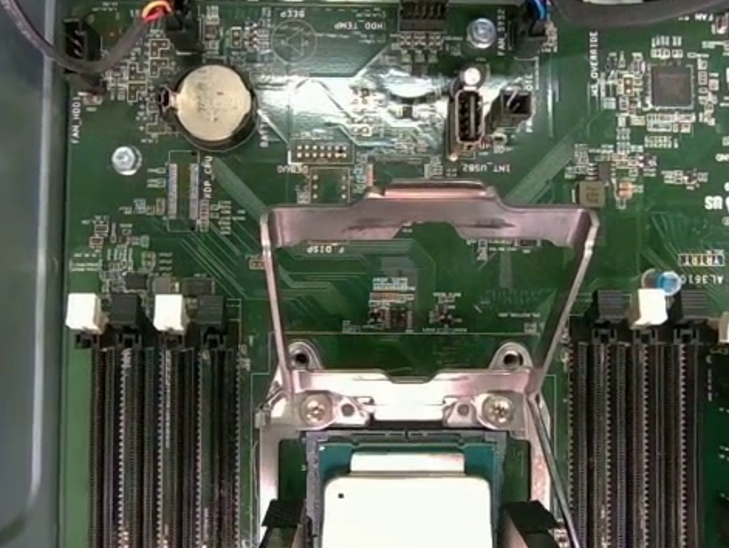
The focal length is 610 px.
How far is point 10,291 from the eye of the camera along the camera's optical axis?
14.2 cm

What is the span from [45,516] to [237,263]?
8.0 centimetres

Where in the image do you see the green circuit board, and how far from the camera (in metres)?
(384, 107), 0.165 metres

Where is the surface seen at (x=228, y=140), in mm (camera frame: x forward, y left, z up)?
(159, 35, 35)

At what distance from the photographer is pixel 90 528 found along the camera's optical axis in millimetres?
155

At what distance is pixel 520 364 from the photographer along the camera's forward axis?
0.160 m

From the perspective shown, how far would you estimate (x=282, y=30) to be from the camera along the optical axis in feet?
0.543

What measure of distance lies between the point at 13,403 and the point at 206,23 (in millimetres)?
108

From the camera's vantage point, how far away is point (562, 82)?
16.5 centimetres

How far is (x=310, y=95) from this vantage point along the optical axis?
16.5cm

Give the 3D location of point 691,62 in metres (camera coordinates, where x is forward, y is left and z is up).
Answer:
(0.166, -0.089, 0.058)

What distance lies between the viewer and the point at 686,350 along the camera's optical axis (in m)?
0.156

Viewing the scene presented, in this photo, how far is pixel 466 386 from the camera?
0.154 m

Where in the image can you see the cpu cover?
(431, 219)

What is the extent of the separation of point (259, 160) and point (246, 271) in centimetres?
3.0

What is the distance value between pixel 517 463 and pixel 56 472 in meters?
0.119
